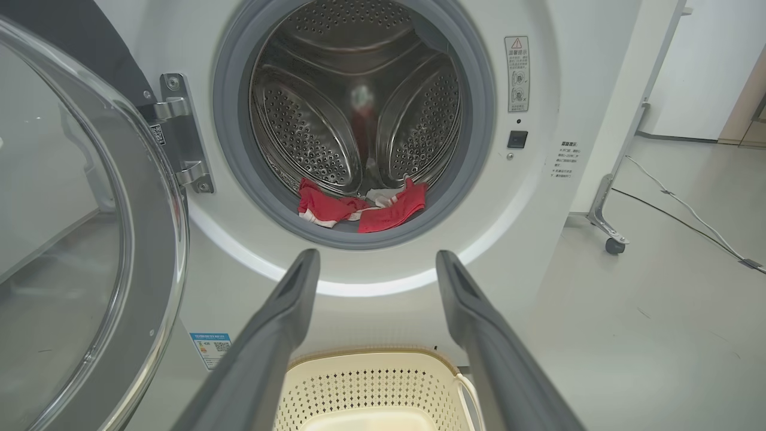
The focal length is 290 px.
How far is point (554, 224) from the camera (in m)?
0.404
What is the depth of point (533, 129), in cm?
33.9
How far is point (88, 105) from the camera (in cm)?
18.2
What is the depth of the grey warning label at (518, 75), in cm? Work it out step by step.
Actual size ≈ 7.7 cm
Edges: (516, 36), (520, 112)
Apparent size = √((520 - 516)² + (112 - 36)²) = 76 px
Depth = focal length × actual size / apparent size = 290 × 7.7 / 76 = 29.4 cm
